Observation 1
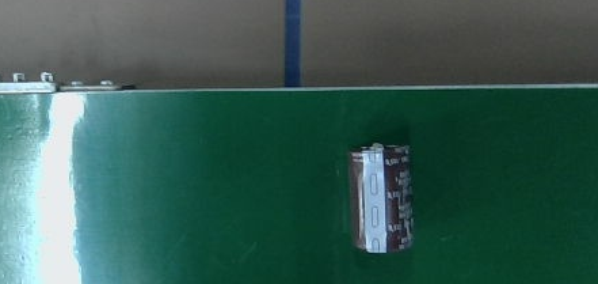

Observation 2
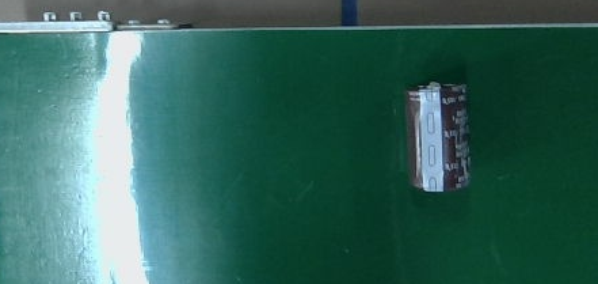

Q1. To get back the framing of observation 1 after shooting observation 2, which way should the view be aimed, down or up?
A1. up

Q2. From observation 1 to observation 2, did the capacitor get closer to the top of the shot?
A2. yes

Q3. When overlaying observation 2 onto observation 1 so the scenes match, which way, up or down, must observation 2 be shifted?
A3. down

